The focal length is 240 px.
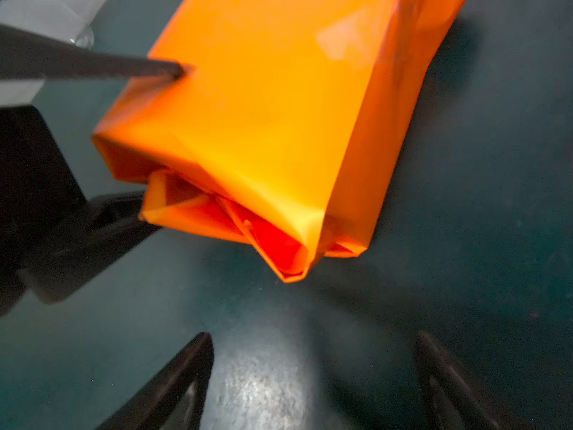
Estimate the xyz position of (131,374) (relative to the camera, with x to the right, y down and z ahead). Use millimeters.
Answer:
(-99, 96, 172)

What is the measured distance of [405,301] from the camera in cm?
11.3

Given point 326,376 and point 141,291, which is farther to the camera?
point 141,291

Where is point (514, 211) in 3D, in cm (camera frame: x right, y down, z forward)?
(10.9, -0.1, 10.4)

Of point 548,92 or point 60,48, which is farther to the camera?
point 548,92

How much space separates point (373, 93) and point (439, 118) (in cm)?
8.6

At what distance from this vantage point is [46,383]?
8.02 inches

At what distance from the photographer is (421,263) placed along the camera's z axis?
4.52 inches

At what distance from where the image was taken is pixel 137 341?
17.9cm

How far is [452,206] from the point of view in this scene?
0.116m

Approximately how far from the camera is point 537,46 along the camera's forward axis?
12.1cm

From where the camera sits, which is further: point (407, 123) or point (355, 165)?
point (407, 123)

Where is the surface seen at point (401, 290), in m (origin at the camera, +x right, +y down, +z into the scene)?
(0.058, 0.035, 0.115)

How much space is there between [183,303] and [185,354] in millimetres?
97

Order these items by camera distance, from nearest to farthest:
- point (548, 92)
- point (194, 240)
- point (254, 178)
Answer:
point (254, 178) < point (548, 92) < point (194, 240)

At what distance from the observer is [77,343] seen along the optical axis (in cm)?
20.4

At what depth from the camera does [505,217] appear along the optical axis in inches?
4.12

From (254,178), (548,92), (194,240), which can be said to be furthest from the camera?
(194,240)

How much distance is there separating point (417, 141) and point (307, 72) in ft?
0.293

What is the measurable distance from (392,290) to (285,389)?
7.2 centimetres

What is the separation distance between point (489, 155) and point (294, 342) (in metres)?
0.140

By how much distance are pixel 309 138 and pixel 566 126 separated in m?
0.137

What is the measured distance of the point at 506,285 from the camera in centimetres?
9.7
